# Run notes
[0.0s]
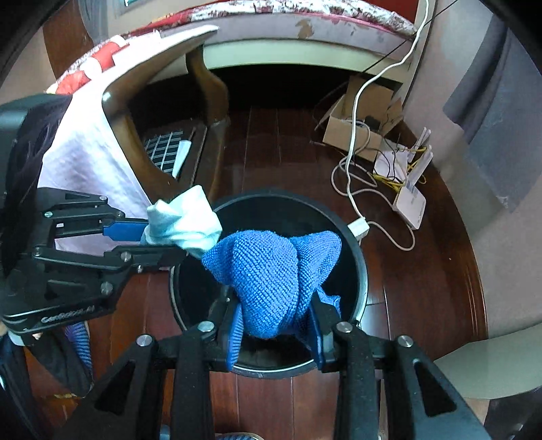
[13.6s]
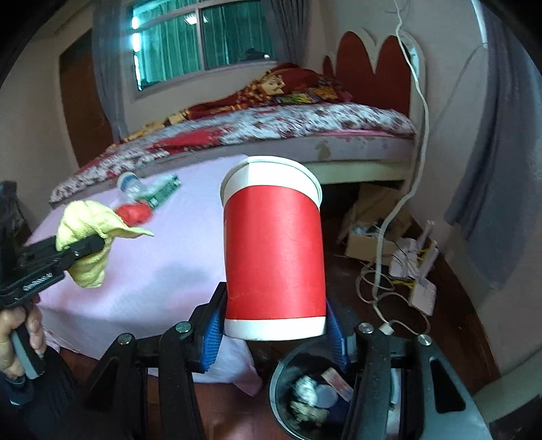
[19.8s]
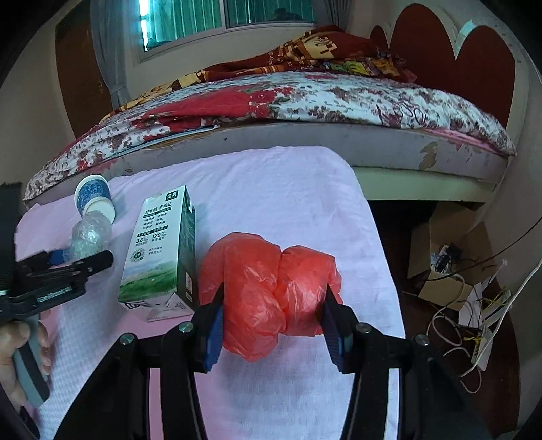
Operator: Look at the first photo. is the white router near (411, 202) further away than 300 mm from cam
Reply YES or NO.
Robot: YES
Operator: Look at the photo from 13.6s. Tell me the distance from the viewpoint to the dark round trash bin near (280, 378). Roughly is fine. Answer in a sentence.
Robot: Looking through the camera, the dark round trash bin near (280, 378) is about 330 mm away.
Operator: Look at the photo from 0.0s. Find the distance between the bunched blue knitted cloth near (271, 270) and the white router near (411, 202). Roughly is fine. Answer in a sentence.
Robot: The actual distance between the bunched blue knitted cloth near (271, 270) and the white router near (411, 202) is close to 619 mm.
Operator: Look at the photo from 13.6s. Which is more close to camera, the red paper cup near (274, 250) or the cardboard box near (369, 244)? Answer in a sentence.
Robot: Comparing the red paper cup near (274, 250) with the cardboard box near (369, 244), the nearer to the camera is the red paper cup.
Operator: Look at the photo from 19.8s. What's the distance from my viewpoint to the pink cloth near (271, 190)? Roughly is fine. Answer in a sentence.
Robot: The distance from the camera to the pink cloth near (271, 190) comes out to 240 mm.
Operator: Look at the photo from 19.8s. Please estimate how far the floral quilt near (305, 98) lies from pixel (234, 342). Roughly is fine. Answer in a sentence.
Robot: The floral quilt near (305, 98) and pixel (234, 342) sit about 385 mm from each other.
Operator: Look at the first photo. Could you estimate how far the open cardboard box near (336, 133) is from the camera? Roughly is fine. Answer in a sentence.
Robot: The distance from the camera to the open cardboard box near (336, 133) comes out to 629 mm.
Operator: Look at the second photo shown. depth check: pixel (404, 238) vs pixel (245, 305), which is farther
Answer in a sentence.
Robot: Of pixel (404, 238) and pixel (245, 305), the one sitting further away is pixel (404, 238).
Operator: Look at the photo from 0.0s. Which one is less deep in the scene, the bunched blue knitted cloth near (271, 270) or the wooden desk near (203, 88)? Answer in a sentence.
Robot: In the depth comparison of the bunched blue knitted cloth near (271, 270) and the wooden desk near (203, 88), the closer one is the bunched blue knitted cloth.
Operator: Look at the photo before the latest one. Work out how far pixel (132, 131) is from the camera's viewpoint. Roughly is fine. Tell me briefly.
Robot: Looking through the camera, pixel (132, 131) is about 1735 mm away.
